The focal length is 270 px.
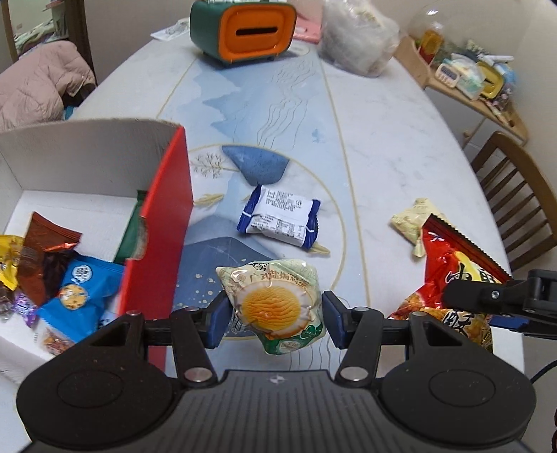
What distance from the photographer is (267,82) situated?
1.493 feet

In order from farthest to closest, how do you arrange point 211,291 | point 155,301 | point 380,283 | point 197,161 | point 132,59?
point 132,59 → point 197,161 → point 380,283 → point 211,291 → point 155,301

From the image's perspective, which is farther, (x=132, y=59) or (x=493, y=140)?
(x=493, y=140)

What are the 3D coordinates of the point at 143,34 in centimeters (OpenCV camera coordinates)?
(-53.7, -77.4, 75.4)

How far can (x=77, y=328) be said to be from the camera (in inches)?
6.29

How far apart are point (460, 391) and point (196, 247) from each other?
0.25 metres

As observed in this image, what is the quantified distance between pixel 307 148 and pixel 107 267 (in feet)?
0.97

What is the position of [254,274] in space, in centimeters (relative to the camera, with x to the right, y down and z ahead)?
(-1.2, 2.4, 13.2)

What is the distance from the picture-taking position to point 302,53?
57.8 cm

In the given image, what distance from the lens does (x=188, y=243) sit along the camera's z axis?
0.850ft

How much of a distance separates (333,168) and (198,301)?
243 millimetres

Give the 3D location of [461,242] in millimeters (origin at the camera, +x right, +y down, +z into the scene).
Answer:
(138, 11, 166)

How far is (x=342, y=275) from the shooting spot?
26.9 cm

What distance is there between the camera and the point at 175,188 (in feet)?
0.67

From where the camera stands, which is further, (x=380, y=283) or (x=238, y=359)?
(x=380, y=283)

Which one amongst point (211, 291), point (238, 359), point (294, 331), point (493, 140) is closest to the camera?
point (294, 331)

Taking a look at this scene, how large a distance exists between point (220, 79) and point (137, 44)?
0.75m

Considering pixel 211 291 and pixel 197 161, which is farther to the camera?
pixel 197 161

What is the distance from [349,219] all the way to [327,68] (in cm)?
43.4

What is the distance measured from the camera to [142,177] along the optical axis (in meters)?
0.25

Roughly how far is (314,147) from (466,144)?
2.557 feet

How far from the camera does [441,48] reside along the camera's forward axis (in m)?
0.62

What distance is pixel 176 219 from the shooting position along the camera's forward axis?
221mm
